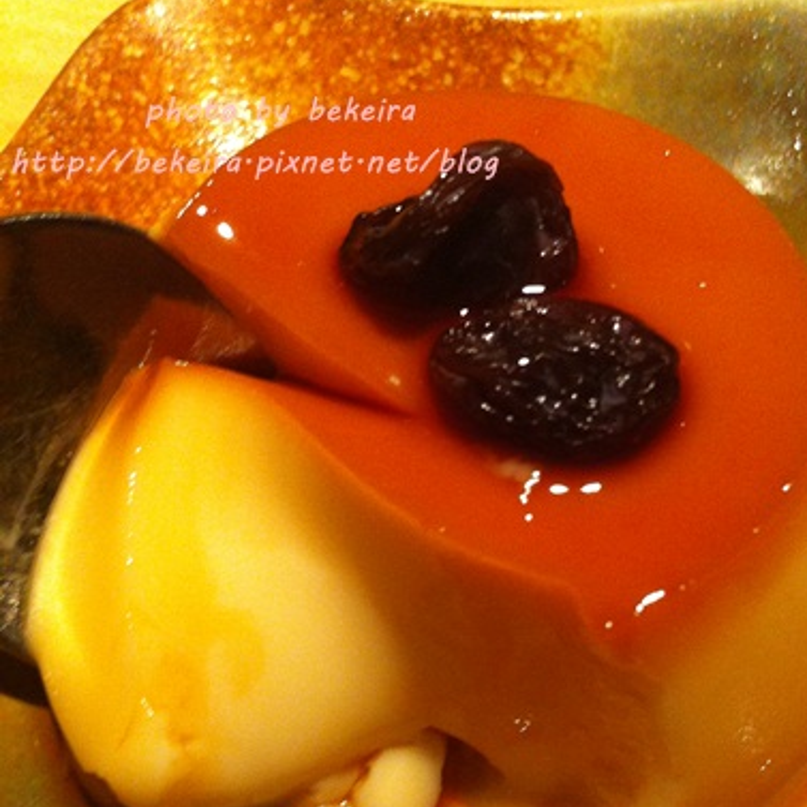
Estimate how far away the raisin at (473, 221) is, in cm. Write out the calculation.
Opposite edges: (337, 265), (567, 203)
Real span ≈ 2.0 cm
Apparent span = √((567 - 337)² + (265 - 203)²) = 238 px
Focal length ≈ 1300 px
Distance = focal length × real span / apparent span = 1300 × 2.0 / 238 = 10.9 cm
